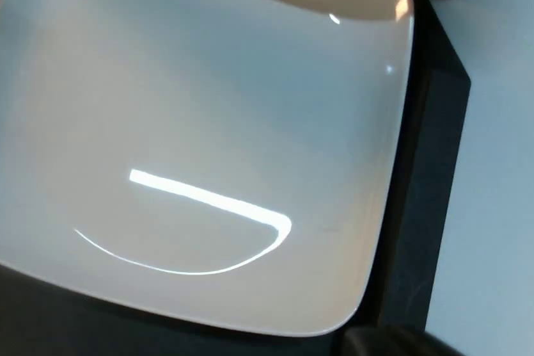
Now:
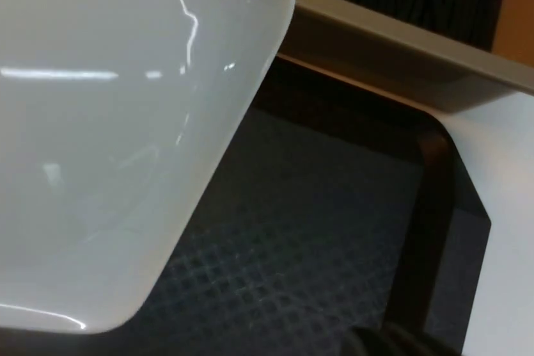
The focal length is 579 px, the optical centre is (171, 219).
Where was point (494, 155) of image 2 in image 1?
[492, 43]
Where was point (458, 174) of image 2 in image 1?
[454, 64]
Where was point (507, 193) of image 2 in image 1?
[505, 83]
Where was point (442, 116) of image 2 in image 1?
[438, 3]
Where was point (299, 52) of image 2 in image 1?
out of view
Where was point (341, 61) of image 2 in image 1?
out of view
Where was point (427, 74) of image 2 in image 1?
out of view
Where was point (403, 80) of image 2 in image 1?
out of view
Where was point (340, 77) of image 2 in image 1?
out of view
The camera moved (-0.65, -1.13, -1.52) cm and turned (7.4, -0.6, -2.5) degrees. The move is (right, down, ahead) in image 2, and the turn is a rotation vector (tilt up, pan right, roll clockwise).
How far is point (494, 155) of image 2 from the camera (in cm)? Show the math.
In image 1: (492, 43)
Lens distortion: small
With the camera's turn undone = (492, 43) rotated by (-7.4, 0.6, 2.5) degrees = (496, 135)
Parallax in y = 135 - 155 = -20 px
Pixels from centre = 135 - 219 = -84 px
Depth = (focal length · move down - pixels from centre · move ahead) / parallax = (579 · (-1.13) - (-84) · (-1.52)) / (-20) = (-654.27 - 127.68) / (-20) = -781.95 / (-20) = 39.1 cm
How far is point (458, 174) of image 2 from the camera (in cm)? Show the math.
In image 1: (454, 64)
Lens distortion: small
With the camera's turn undone = (454, 64) rotated by (-7.4, 0.6, 2.5) degrees = (459, 154)
Parallax in y = 154 - 174 = -20 px
Pixels from centre = 154 - 219 = -65 px
Depth = (focal length · move down - pixels from centre · move ahead) / parallax = (579 · (-1.13) - (-65) · (-1.52)) / (-20) = (-654.27 - 98.8) / (-20) = -753.07 / (-20) = 37.7 cm
